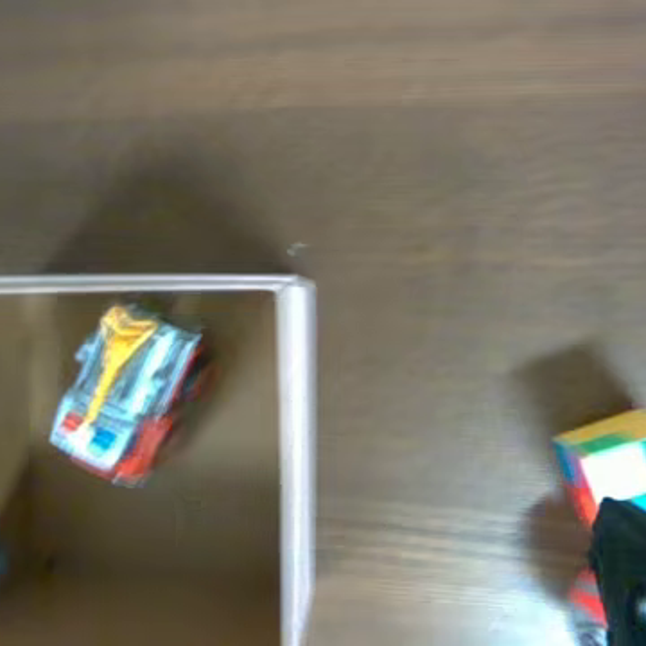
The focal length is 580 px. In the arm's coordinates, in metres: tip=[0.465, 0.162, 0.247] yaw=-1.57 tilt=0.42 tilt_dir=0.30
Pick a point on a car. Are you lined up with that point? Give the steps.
Car: at (146, 365)
Going straight down, the gripper lands at: (340, 369)
Offset right in the picture: about -0.095 m
Offset up in the picture: about 0.008 m
Picture right, in the arm's axes = (cos(yaw), sin(yaw)) = (cos(-1.57), sin(-1.57)) = (0.001, -1.000)
Picture up, in the arm's axes = (-sin(yaw), cos(yaw)) = (1.000, 0.001)
Move = offset right * picture right + offset up * picture up = -0.095 * (0.001, -1.000) + 0.008 * (1.000, 0.001) = (0.008, 0.095) m
Goal = tip + move = (0.465, 0.162) + (0.008, 0.095) = (0.473, 0.257) m
Distance to move = sqrt(0.008^2 + 0.095^2) = 0.095 m
Lined up (within 0.02 m)? 0.095 >= 0.02, so no
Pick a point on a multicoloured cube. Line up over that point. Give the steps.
Multicoloured cube: at (632, 458)
Going straight down, the gripper lands at: (340, 369)
Offset right in the picture: about 0.143 m
Offset up in the picture: about -0.034 m
Picture right, in the arm's axes = (cos(yaw), sin(yaw)) = (cos(-1.57), sin(-1.57)) = (0.001, -1.000)
Picture up, in the arm's axes = (-sin(yaw), cos(yaw)) = (1.000, 0.001)
Move = offset right * picture right + offset up * picture up = 0.143 * (0.001, -1.000) + (-0.034) * (1.000, 0.001) = (-0.034, -0.143) m
Goal = tip + move = (0.465, 0.162) + (-0.034, -0.143) = (0.431, 0.019) m
Distance to move = sqrt((-0.034)^2 + (-0.143)^2) = 0.147 m
Lined up before moving (within 0.02 m)? 0.147 >= 0.02, so no
